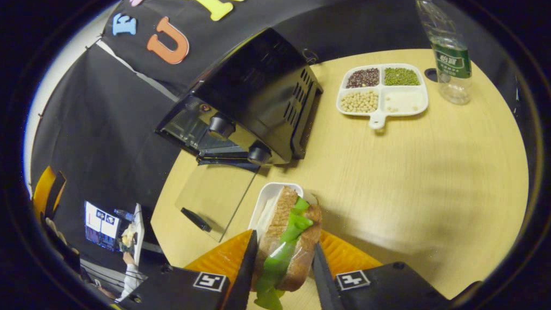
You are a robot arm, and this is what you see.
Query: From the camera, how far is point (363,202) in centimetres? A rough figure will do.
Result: 19
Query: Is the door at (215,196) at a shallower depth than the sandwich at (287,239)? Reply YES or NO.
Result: NO
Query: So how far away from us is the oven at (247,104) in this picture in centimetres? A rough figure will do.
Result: 20
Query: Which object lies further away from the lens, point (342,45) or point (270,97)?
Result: point (342,45)
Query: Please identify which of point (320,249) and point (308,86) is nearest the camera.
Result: point (320,249)
